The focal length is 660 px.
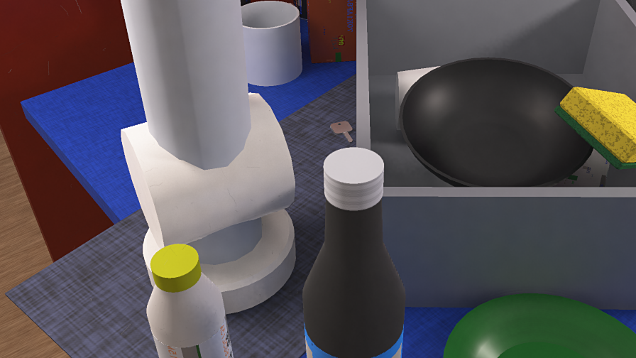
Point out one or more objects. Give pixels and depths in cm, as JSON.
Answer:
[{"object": "mug", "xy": [272, 44], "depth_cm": 81.6}, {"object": "bottle", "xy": [353, 267], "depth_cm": 34.8}, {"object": "bowl", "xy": [492, 124], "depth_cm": 63.1}]

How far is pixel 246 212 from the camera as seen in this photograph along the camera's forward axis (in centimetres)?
51.6

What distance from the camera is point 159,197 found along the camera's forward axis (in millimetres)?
472

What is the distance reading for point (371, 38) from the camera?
2.710ft

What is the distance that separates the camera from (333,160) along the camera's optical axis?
12.99 inches

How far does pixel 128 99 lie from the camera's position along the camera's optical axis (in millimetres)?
838

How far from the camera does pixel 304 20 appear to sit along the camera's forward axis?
3.299ft

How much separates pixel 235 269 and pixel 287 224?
0.068 m

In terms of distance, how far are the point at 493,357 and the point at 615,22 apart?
43.7 centimetres

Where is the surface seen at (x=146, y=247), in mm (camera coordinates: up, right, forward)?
(-59, -147, 567)

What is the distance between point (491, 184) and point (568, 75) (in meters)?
0.336

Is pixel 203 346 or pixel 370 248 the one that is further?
pixel 203 346

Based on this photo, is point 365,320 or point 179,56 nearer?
point 365,320

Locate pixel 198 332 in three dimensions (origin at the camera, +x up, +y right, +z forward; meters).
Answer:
(-0.098, -0.077, 0.422)

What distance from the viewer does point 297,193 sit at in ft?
2.208

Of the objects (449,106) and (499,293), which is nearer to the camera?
(499,293)

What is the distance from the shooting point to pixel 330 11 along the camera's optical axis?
85.1 centimetres

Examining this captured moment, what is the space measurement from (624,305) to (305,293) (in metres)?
0.307
